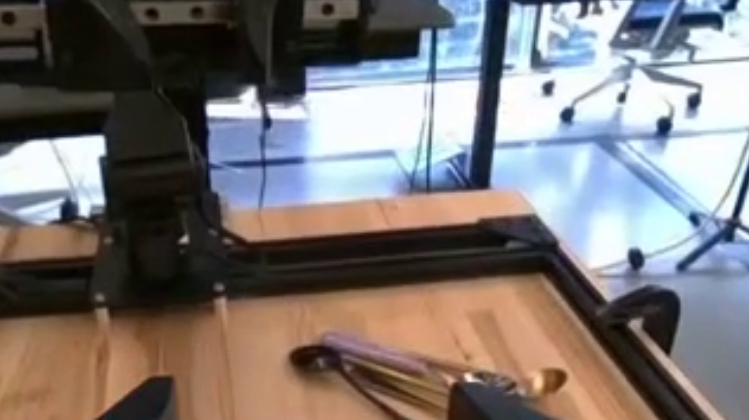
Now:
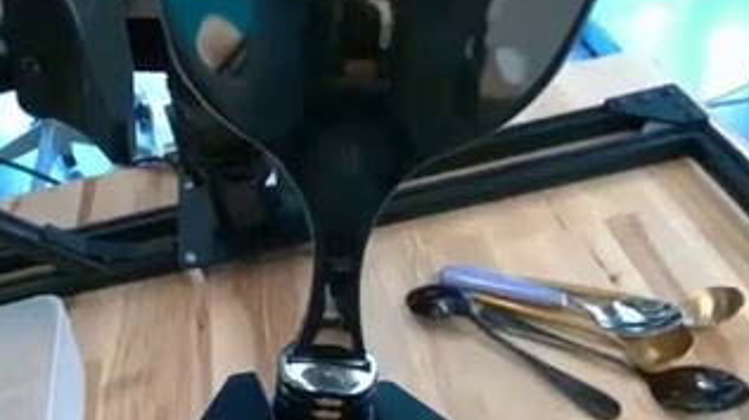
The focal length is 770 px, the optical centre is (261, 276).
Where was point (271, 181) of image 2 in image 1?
[185, 240]
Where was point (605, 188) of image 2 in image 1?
[470, 289]
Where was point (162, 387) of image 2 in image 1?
[55, 405]
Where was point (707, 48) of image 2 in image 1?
[590, 227]
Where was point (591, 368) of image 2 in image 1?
out of view
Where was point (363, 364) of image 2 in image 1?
moved
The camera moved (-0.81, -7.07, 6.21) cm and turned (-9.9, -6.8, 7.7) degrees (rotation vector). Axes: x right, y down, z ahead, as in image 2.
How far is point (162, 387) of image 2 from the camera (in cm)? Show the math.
In image 1: (55, 405)
Lens distortion: small
With the camera's turn undone = (55, 405) rotated by (9.9, 6.8, -7.7) degrees = (162, 289)
Disparity in y = 289 - 387 = -98 px
Pixels from centre = 289 - 276 = 13 px
Depth = (focal length × move down - pixels from centre × move ahead) / disparity = (770 × (-7.07) - 13 × 6.21) / (-98) = (-5443.9 - 80.73) / (-98) = -5524.63 / (-98) = 56.4 cm
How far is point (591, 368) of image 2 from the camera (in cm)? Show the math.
In image 1: out of view, so can't triangulate
Estimated depth ≈ 49.0 cm
